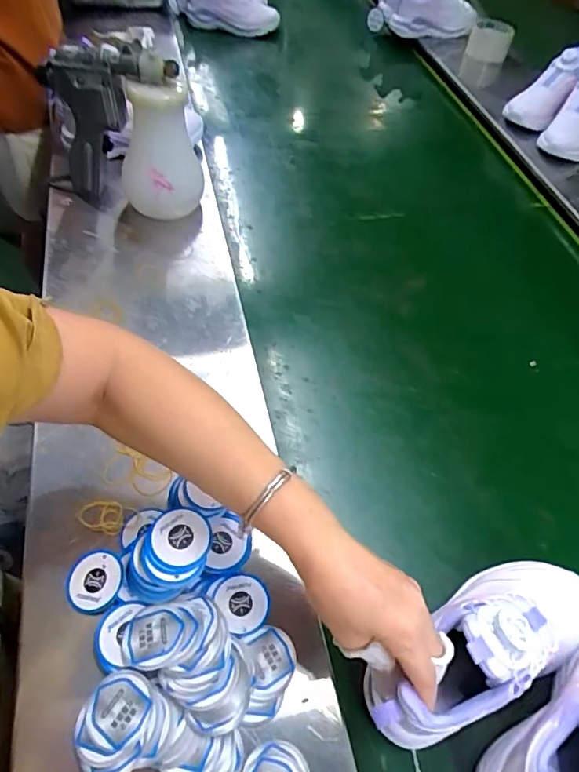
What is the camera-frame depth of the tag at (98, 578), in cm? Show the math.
Edge pixels: (94, 550), (94, 615)
True span parallel to the image plane: about 5.4 cm
Span in pixels = 615 - 550 = 65 px
Focal length: about 490 px
Distance = focal length * true span / span in pixels = 490 * 5.4 / 65 = 40.7 cm
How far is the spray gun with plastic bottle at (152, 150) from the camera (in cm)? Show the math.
Edge pixels: (138, 43), (138, 213)
True span parallel to the image plane: about 22.0 cm
Span in pixels = 213 - 43 = 170 px
Distance = focal length * true span / span in pixels = 490 * 22.0 / 170 = 63.4 cm
